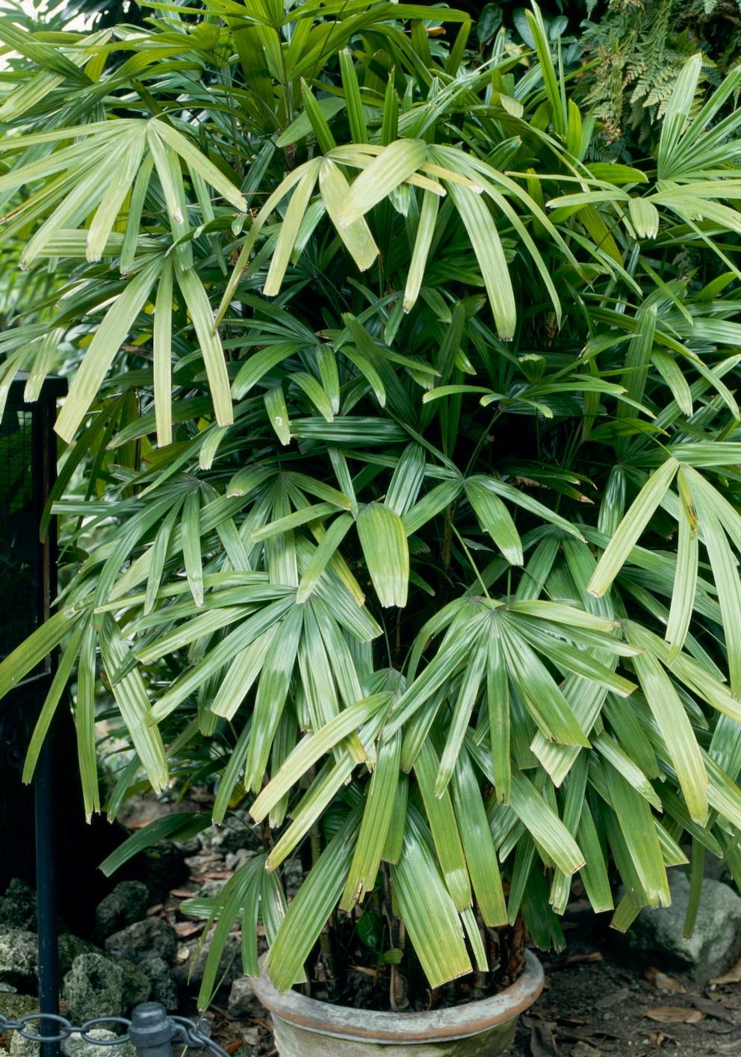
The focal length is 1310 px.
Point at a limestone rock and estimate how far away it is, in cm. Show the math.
Location: (145, 941)
Opposite edges: (106, 943), (177, 939)
Apparent size = sqrt((177 - 106)^2 + (943 - 939)^2) = 71 px
Actual size ≈ 12.7 cm
Depth = focal length * actual size / apparent size = 1310 * 12.7 / 71 = 234.3 cm
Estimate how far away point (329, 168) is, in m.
1.690
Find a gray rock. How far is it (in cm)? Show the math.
Location: (124, 964)
Opposite edges: (59, 941), (149, 993)
Apparent size = sqrt((149 - 59)^2 + (993 - 941)^2) = 104 px
Actual size ≈ 17.4 cm
Depth = focal length * actual size / apparent size = 1310 * 17.4 / 104 = 219.2 cm
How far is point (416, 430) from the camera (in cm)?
185.2
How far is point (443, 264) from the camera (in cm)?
180.3
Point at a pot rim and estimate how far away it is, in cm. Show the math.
Location: (405, 1020)
Opposite edges: (276, 1016), (534, 1001)
Apparent size = sqrt((534 - 276)^2 + (1016 - 1001)^2) = 258 px
Actual size ≈ 35.9 cm
Depth = focal length * actual size / apparent size = 1310 * 35.9 / 258 = 182.3 cm
